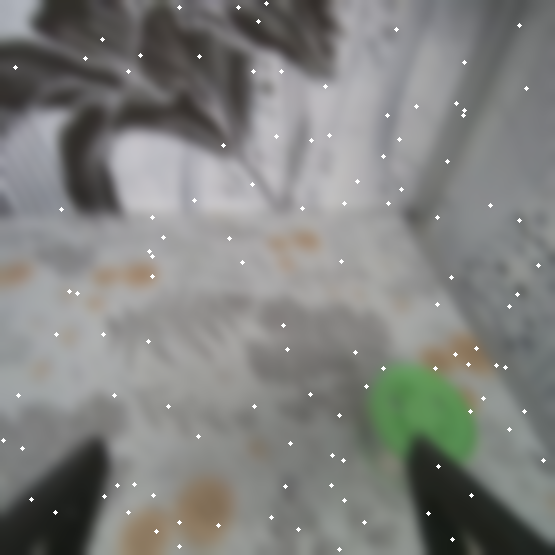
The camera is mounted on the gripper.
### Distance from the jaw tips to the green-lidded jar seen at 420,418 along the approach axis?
0.087 metres

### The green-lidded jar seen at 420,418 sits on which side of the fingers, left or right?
right

